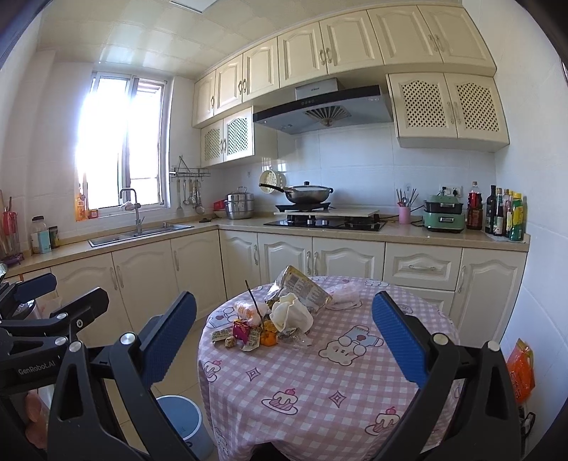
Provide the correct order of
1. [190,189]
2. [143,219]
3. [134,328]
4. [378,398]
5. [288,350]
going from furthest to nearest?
[190,189]
[143,219]
[134,328]
[288,350]
[378,398]

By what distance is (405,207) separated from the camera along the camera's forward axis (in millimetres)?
1247

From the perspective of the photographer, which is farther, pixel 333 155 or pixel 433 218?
pixel 333 155

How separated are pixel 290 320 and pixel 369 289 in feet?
1.073

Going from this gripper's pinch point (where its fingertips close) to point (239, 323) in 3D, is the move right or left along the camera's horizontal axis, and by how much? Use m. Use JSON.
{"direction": "left", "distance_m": 0.087}

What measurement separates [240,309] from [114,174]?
1.842m

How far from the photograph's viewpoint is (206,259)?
5.157 feet

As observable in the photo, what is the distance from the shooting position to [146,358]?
0.063 m

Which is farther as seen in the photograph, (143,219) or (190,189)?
(190,189)

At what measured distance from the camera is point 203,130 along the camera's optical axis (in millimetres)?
2031

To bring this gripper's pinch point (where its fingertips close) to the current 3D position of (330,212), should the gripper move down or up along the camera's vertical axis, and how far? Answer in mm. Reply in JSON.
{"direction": "up", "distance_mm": 143}

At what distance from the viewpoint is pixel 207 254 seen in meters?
1.575

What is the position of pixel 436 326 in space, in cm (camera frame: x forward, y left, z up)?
(36.3, -33.8, -21.0)

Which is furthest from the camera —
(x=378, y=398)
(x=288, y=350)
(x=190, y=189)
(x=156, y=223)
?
(x=190, y=189)

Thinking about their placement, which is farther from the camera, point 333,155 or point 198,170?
point 198,170

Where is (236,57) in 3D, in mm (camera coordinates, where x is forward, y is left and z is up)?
(1498, 419, 1577)

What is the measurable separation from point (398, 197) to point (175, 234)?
1.521m

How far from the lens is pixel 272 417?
8.44 inches

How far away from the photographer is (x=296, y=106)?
1.219m

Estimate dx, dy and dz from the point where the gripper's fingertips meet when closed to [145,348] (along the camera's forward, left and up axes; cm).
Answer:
(-6.4, 5.6, -1.0)

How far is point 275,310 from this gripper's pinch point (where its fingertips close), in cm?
28.3

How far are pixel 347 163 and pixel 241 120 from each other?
97.9 centimetres

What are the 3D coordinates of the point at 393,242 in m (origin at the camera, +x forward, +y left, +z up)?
(0.964, -0.533, -0.056)

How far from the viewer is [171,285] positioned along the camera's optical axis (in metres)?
1.332

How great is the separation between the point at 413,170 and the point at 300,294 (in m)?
1.332

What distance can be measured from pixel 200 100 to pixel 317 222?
68.07 inches

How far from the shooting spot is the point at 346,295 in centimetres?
51.1
